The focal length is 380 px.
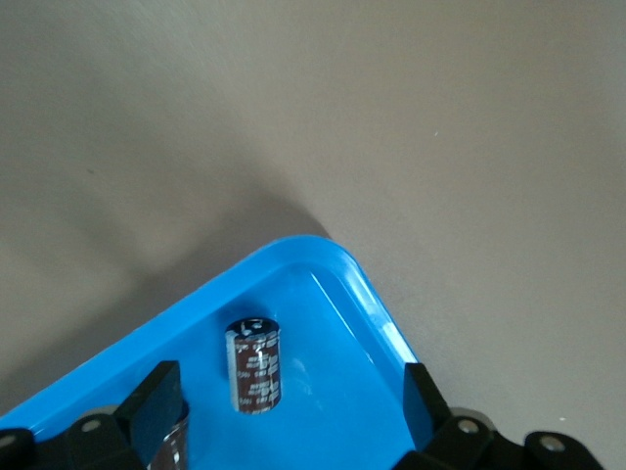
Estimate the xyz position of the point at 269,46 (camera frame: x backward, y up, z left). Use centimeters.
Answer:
(-20.2, 10.3, 2.5)

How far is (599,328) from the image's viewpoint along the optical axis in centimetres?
27.1

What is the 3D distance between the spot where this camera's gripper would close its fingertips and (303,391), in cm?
8.7

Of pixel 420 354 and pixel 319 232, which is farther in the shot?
pixel 420 354

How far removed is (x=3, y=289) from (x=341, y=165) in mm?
200

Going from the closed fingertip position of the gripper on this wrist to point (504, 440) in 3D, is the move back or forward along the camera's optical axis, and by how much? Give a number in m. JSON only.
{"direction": "back", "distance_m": 0.059}

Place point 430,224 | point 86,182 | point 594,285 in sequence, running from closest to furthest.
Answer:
point 86,182 < point 430,224 < point 594,285

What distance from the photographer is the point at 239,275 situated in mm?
192

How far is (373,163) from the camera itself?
8.78 inches

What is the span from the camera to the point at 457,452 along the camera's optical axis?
92mm

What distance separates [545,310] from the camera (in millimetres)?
261

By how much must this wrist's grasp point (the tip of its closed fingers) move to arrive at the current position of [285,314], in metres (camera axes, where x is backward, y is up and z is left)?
(-0.067, 0.016, 0.009)

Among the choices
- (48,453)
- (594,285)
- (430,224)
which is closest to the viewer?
(48,453)

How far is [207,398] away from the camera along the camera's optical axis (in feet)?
0.77

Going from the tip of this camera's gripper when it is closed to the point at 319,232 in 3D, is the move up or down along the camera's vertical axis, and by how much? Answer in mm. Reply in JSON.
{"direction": "up", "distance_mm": 66}

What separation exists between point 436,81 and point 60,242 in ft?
0.76

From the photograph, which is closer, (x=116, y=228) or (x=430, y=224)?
(x=116, y=228)

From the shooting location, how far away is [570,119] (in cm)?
23.6

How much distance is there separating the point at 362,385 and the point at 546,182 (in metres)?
0.18

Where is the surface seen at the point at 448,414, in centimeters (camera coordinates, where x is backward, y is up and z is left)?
(-11.3, -5.3, -4.0)

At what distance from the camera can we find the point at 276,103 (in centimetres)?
20.8

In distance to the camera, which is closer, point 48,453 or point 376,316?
point 48,453

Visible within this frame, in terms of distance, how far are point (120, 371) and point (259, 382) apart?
71mm

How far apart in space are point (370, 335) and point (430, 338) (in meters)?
0.06

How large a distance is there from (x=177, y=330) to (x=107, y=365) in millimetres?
39

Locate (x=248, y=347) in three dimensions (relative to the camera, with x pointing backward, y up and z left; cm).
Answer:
(-20.1, -5.7, 3.6)

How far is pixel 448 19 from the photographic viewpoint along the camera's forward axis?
213 millimetres
